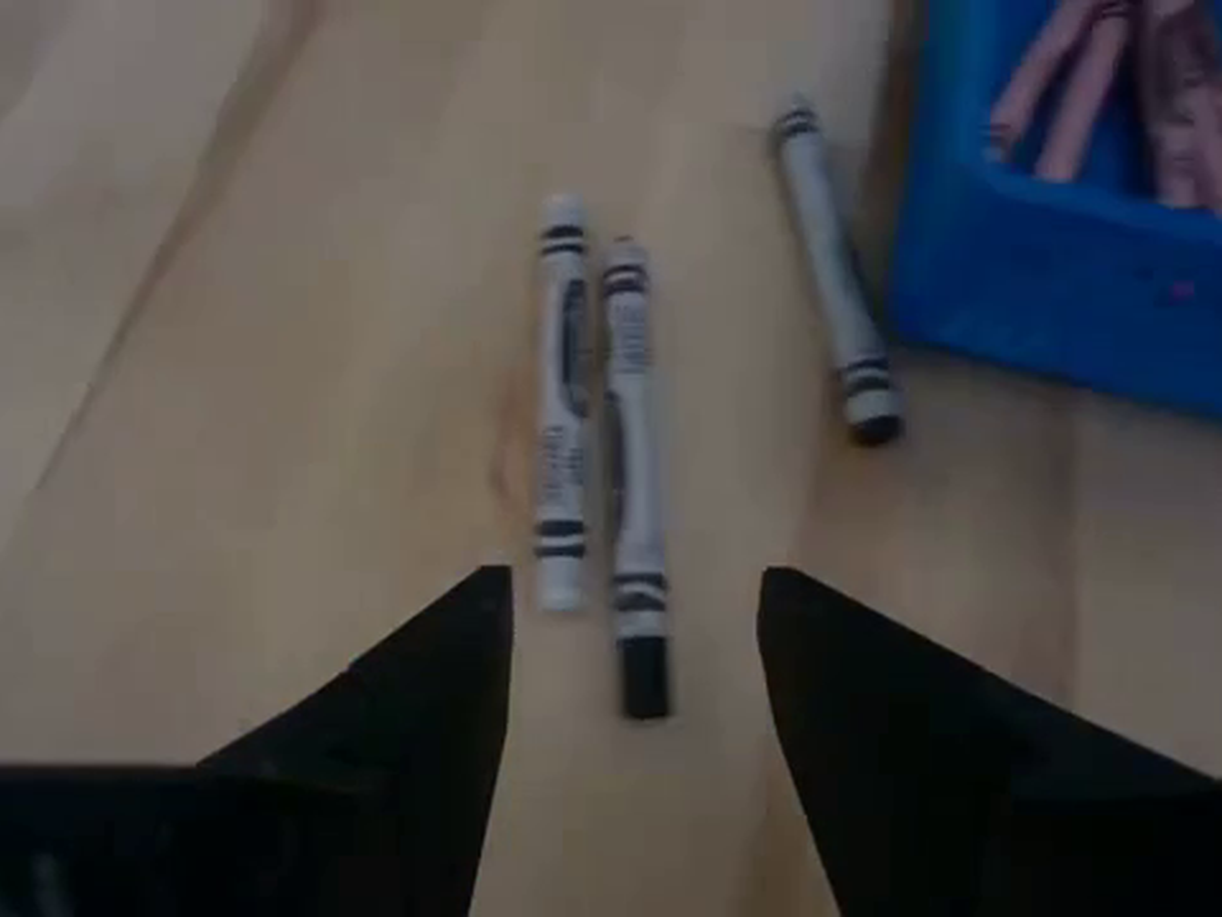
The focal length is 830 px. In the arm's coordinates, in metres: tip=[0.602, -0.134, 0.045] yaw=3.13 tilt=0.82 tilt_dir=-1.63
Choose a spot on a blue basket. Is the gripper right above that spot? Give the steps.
Blue basket: at (1200, 314)
Spot straight below the gripper: (626, 656)
Error right in the picture ≈ 0.086 m
Error up in the picture ≈ 0.043 m
Picture right, in the arm's axes = (cos(yaw), sin(yaw)) = (cos(3.13), sin(3.13)) = (-1.000, 0.012)
Picture up, in the arm's axes = (-sin(yaw), cos(yaw)) = (-0.012, -1.000)
Move = error right * picture right + error up * picture up = 0.086 * (-1.000, 0.012) + 0.043 * (-0.012, -1.000) = (-0.087, -0.042) m
Target = tip + move = (0.602, -0.134) + (-0.087, -0.042) = (0.515, -0.176) m
Length of the move = sqrt((-0.087)^2 + (-0.042)^2) = 0.097 m
Lined up (within 0.02 m)? 0.097 >= 0.02, so no
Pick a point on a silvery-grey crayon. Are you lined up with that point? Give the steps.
Silvery-grey crayon: at (798, 136)
Spot straight below the gripper: (626, 656)
Error right in the picture ≈ 0.040 m
Error up in the picture ≈ 0.108 m
Picture right, in the arm's axes = (cos(yaw), sin(yaw)) = (cos(3.13), sin(3.13)) = (-1.000, 0.012)
Picture up, in the arm's axes = (-sin(yaw), cos(yaw)) = (-0.012, -1.000)
Move = error right * picture right + error up * picture up = 0.040 * (-1.000, 0.012) + 0.108 * (-0.012, -1.000) = (-0.041, -0.108) m
Target = tip + move = (0.602, -0.134) + (-0.041, -0.108) = (0.561, -0.242) m
Length of the move = sqrt((-0.041)^2 + (-0.108)^2) = 0.116 m
Lined up (within 0.02 m)? 0.116 >= 0.02, so no
